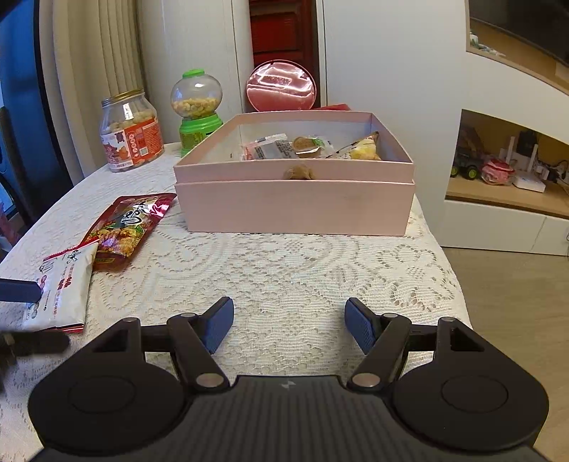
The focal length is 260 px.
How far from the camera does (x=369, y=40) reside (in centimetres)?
59.7

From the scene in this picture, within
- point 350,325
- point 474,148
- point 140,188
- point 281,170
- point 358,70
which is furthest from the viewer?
point 474,148

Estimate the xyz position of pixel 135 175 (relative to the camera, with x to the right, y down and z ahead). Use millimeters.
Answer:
(-251, -103, 379)

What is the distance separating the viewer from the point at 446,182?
814mm

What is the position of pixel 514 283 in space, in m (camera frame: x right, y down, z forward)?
(0.951, 0.192, 0.800)

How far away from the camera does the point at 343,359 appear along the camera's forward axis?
0.439 ft

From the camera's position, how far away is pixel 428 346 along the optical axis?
83mm

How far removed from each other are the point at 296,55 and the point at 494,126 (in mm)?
968

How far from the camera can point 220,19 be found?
1.704 feet

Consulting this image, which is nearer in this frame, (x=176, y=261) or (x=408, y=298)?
(x=408, y=298)

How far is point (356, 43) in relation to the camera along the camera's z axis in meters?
0.609

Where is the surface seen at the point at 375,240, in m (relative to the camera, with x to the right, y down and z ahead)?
(0.073, 0.002, 0.214)

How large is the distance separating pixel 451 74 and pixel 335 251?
2.698 ft

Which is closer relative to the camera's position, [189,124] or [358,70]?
[189,124]

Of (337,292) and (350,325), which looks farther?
(337,292)

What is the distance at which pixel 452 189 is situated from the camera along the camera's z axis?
85.8 cm

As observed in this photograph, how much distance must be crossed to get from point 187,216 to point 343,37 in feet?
2.378

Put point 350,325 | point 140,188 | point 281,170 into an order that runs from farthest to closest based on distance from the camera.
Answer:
point 140,188 → point 281,170 → point 350,325

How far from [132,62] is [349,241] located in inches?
30.59

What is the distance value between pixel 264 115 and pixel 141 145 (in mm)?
233

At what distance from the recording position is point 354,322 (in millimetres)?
117

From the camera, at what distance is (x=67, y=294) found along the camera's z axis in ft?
0.541

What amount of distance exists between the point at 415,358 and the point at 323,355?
51 mm
